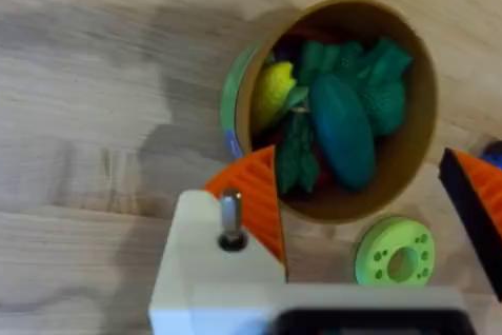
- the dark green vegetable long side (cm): 7.8
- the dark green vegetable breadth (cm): 3.2
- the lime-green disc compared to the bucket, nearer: bucket
